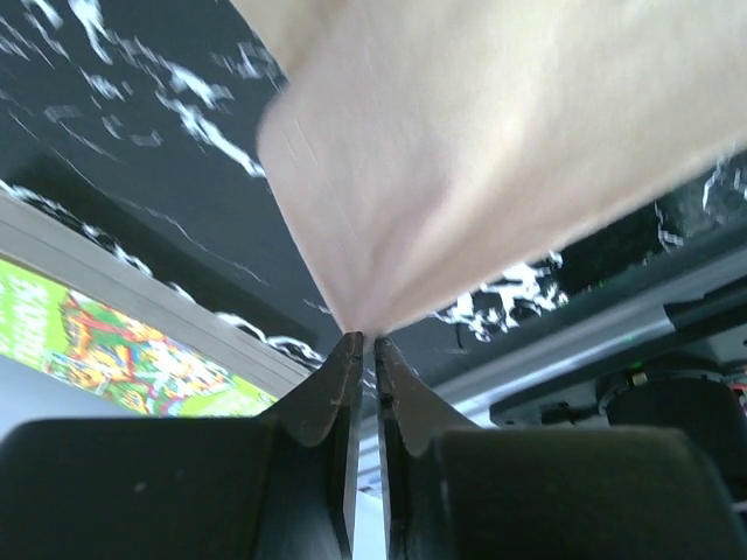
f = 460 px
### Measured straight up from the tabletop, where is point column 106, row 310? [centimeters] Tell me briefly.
It's 2.8 cm up.

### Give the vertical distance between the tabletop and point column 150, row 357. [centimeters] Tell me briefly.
Its height is 2.7 cm.

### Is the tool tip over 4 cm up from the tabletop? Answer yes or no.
Yes

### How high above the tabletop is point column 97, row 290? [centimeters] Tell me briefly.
It's 2.3 cm up.

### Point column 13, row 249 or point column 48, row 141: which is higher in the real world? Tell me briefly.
Point column 13, row 249 is higher.

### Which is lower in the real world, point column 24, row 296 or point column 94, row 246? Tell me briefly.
It's point column 94, row 246.

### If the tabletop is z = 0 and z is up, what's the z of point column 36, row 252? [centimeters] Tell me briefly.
Its height is 2.1 cm.

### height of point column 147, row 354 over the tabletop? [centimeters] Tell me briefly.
It's 2.7 cm up.

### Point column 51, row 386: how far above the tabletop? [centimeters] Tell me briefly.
Its height is 2.5 cm.

